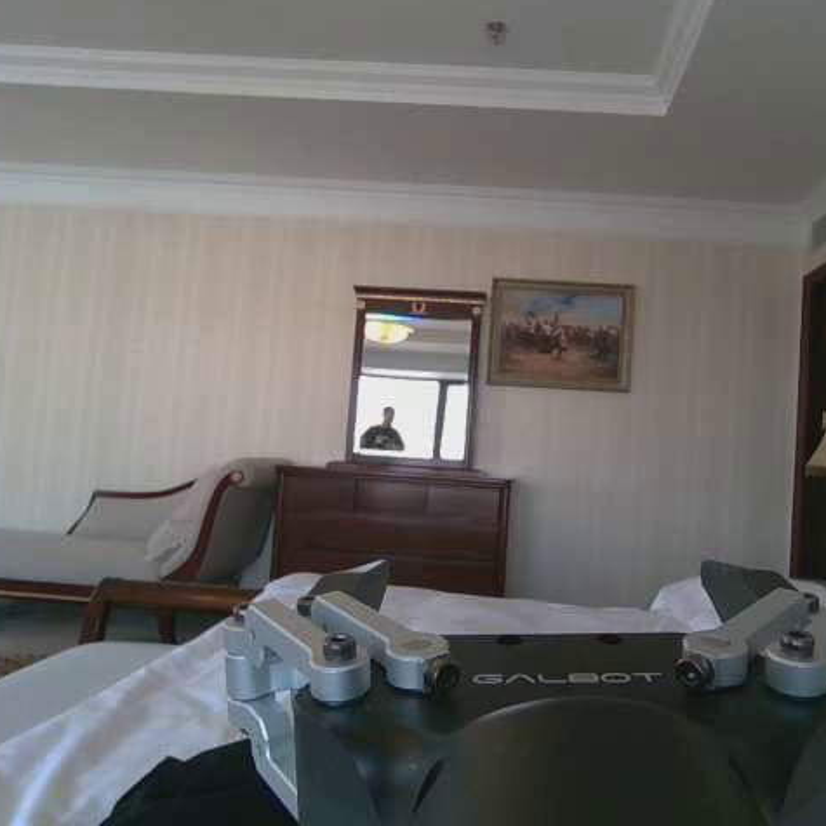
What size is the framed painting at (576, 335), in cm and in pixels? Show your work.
True size ≈ 78.2 cm
Edge pixels: (491, 331), (630, 338)
Size in pixels = √((630 - 491)² + (338 - 331)²) = 139 px
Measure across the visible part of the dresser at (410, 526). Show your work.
True size ≈ 114.8 cm
Edge pixels: (275, 517), (507, 534)
Size in pixels = √((507 - 275)² + (534 - 517)²) = 233 px
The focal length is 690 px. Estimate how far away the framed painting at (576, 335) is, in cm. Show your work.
Depth = focal length · true size / size in pixels = 690 · 78.2 / 139 = 388.2 cm
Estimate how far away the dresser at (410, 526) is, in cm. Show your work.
Depth = focal length · true size / size in pixels = 690 · 114.8 / 233 = 340.0 cm
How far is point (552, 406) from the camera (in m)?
3.855
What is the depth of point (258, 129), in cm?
329.5
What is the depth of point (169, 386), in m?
3.903
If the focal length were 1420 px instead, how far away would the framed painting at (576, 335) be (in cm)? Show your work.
Depth = focal length · true size / size in pixels = 1420 · 78.2 / 139 = 798.9 cm
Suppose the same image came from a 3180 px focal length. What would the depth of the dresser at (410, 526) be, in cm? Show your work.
Depth = focal length · true size / size in pixels = 3180 · 114.8 / 233 = 1566.8 cm
